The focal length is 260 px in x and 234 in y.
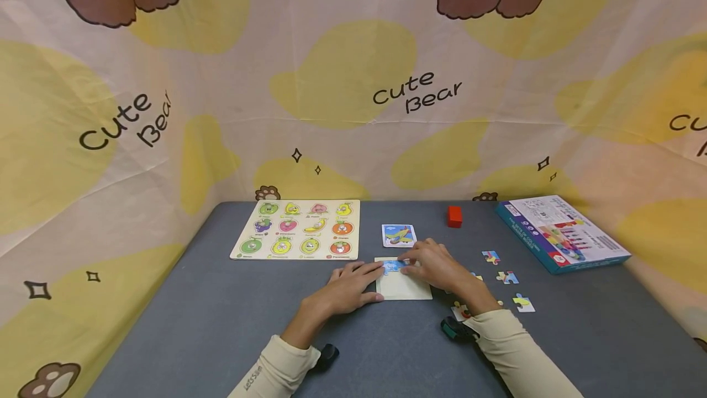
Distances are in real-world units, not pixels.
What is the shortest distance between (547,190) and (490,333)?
0.529 metres

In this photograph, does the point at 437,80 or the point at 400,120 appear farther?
the point at 400,120

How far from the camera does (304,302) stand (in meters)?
0.433

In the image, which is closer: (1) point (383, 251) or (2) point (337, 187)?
(1) point (383, 251)

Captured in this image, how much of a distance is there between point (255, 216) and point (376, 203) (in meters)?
0.346

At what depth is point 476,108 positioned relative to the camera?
0.587m

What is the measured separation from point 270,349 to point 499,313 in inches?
14.03

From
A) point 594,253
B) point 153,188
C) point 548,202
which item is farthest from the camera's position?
point 548,202

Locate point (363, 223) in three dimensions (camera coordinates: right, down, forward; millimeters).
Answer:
(17, 74, 697)

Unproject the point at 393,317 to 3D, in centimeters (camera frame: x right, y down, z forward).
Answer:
(6.9, 25.1, 49.6)

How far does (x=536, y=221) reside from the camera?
0.639 metres

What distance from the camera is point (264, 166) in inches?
27.72

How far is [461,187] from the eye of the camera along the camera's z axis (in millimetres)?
748

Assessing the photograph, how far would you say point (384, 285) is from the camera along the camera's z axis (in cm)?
55.3

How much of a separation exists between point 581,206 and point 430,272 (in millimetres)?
551

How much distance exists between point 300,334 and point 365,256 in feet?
0.842

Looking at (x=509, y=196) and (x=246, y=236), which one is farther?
(x=509, y=196)

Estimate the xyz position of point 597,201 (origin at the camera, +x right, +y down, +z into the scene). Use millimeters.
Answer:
(645, 9, 701)

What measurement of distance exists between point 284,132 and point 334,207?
0.259 metres

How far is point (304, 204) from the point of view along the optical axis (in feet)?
2.508

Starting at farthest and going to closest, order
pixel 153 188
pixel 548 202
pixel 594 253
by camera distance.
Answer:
pixel 548 202 → pixel 594 253 → pixel 153 188

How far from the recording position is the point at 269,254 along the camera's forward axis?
2.030 feet

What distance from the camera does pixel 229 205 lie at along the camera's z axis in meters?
0.769
